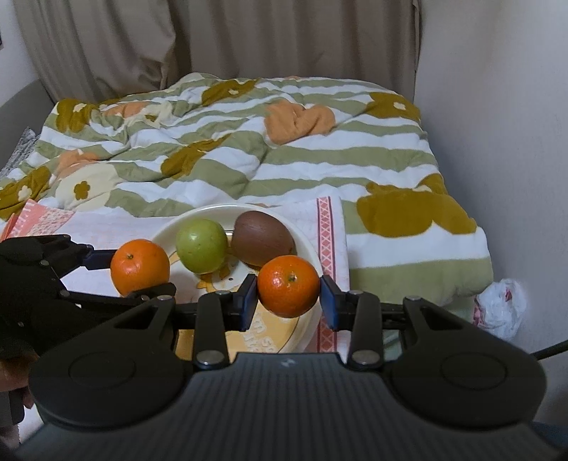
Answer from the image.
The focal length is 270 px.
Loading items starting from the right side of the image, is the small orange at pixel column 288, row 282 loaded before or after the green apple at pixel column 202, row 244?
before
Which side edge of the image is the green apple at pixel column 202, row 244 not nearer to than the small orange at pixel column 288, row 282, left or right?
right
